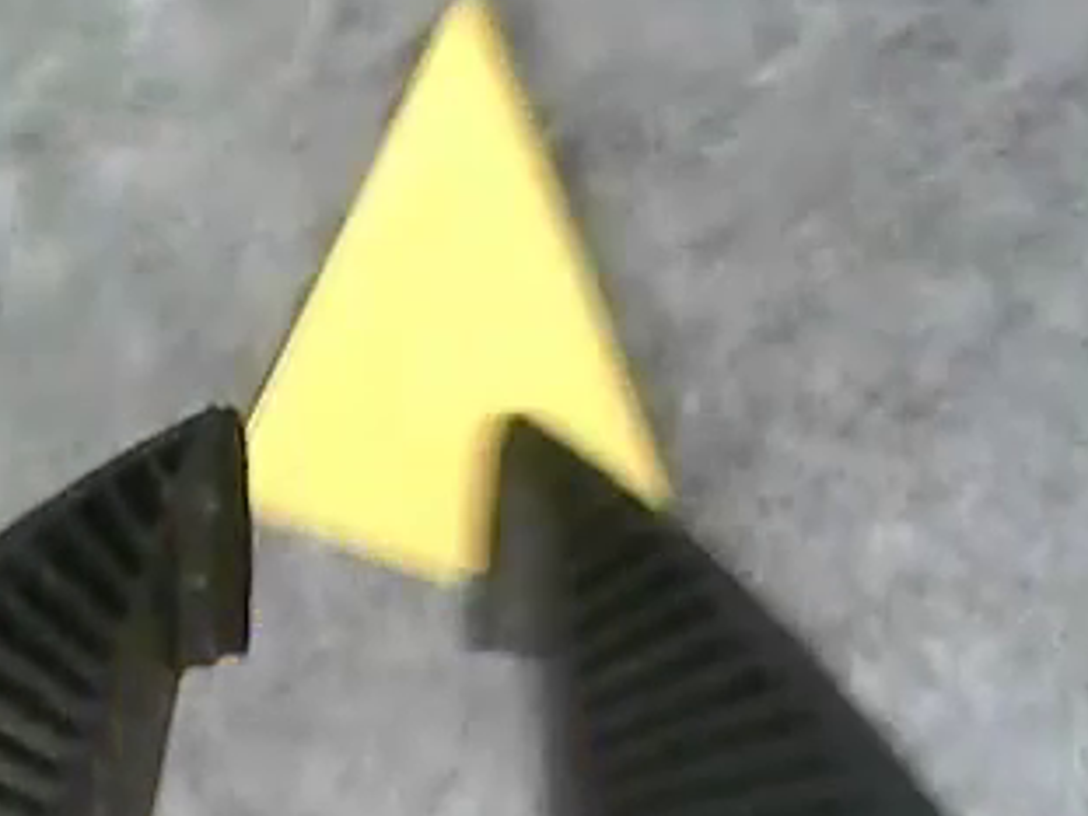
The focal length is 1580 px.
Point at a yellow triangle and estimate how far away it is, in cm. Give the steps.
Pixel: (449, 302)
Endpoints: (278, 358), (579, 244)
Apparent size = √((579 − 278)² + (358 − 244)²) = 322 px
True size ≈ 3.9 cm
Distance from the camera = focal length × true size / apparent size = 1580 × 3.9 / 322 = 19.1 cm
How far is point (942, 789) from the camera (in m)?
0.221
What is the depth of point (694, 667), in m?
0.101
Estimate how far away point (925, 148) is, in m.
0.182
